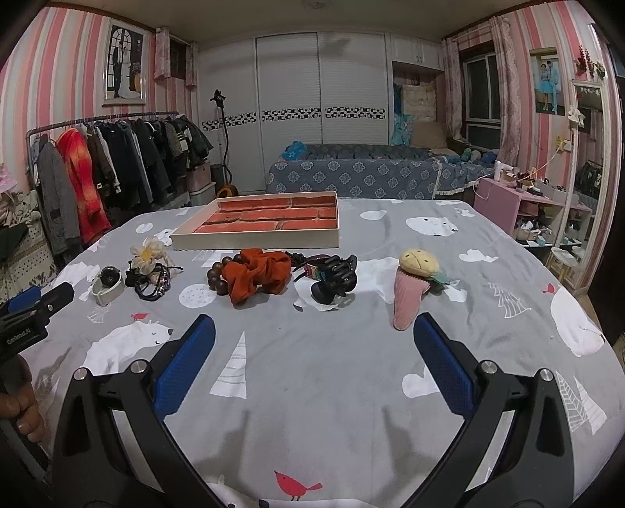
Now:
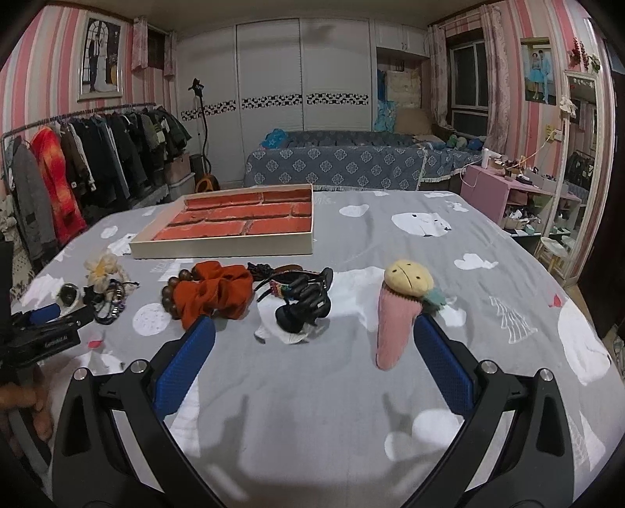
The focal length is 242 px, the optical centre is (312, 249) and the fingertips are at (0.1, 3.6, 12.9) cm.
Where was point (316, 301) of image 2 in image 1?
[346, 274]
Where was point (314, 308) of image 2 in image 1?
[344, 280]
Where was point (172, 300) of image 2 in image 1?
[221, 277]
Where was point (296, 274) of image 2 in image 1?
[327, 258]
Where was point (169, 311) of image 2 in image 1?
[216, 288]
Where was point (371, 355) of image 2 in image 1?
[389, 319]
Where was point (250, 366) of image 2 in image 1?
[290, 326]
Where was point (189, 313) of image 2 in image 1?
[239, 286]
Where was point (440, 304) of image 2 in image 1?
[444, 284]
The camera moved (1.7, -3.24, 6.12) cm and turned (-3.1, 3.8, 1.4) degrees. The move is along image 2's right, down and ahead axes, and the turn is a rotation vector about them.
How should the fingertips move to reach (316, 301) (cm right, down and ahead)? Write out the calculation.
Match in image 1: (346, 274)
Lens distortion: small
Without the rotation = (346, 274) rotated by (3.1, -3.8, -1.4) degrees = (330, 260)
Parallax in y = 260 − 301 = -41 px
Pixels from centre = 260 − 249 = 11 px
Depth = (focal length × move down − pixels from centre × move ahead) ÷ parallax = (242 × (-3.24) − 11 × 6.12) ÷ (-41) = (-784.08 − 67.32) ÷ (-41) = -851.4 ÷ (-41) = 20.8 cm
Right of the camera = (x − centre x) × depth ÷ focal length = (316 − 312) × 20.8 ÷ 242 = 0.3 cm
Down from the camera = (y − centre y) × depth ÷ focal length = (301 − 249) × 20.8 ÷ 242 = 4.5 cm
Offset = (right, down, depth) − fingertips = (0.3, 4.5, 20.8) − (0.1, 3.6, 12.9) = (0.2, 0.9, 7.9) cm
Would closing now pinch that exact spot? no
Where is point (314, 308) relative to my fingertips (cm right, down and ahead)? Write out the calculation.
Match in image 1: (344, 280)
Lens distortion: small
Without the rotation = (344, 280) rotated by (3.1, -3.8, -1.4) degrees = (328, 266)
Parallax in y = 266 − 308 = -42 px
Pixels from centre = 266 − 249 = 17 px
Depth = (focal length × move down − pixels from centre × move ahead) ÷ parallax = (242 × (-3.24) − 17 × 6.12) ÷ (-42) = (-784.08 − 104.04) ÷ (-42) = -888.12 ÷ (-42) = 21.1 cm
Right of the camera ≈ 0.2 cm
Down from the camera ≈ 5.3 cm
Offset = (right, down, depth) − fingertips = (0.2, 5.3, 21.1) − (0.1, 3.6, 12.9) = (0.1, 1.7, 8.2) cm
Would closing now pinch that exact spot? no
